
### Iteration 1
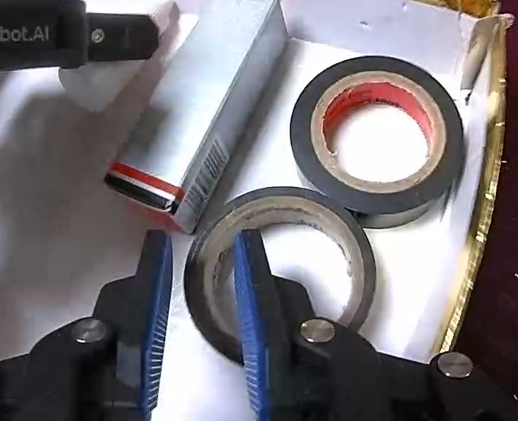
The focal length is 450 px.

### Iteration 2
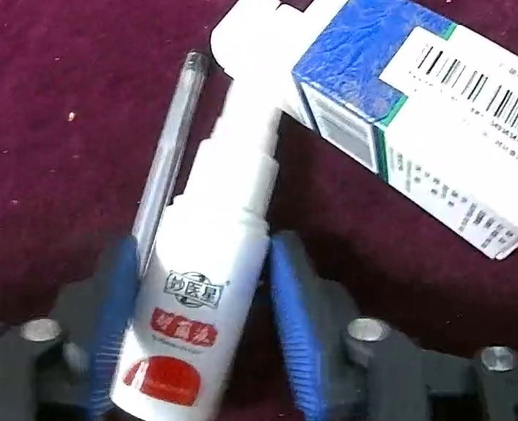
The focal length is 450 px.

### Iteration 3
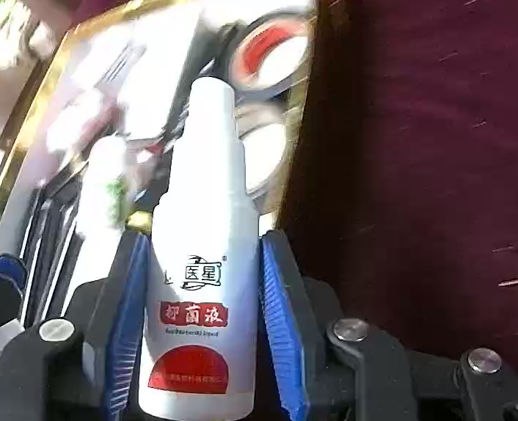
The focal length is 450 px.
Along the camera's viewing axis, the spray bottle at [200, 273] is 108 millimeters out.
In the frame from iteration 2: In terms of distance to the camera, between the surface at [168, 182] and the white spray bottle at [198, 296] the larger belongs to the surface at [168, 182].
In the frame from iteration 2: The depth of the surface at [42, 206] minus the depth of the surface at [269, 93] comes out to 39 millimeters.
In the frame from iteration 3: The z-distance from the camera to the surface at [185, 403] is 104 millimeters.
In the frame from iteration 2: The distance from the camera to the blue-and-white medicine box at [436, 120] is 93 millimeters.
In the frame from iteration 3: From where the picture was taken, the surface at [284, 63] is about 223 millimeters away.
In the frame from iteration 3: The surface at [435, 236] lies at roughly 170 millimeters from the camera.
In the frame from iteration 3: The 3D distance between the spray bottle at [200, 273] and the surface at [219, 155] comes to 33 millimeters.
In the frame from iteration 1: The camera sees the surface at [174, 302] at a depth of 152 millimeters.
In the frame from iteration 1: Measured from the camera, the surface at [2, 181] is 181 millimeters away.
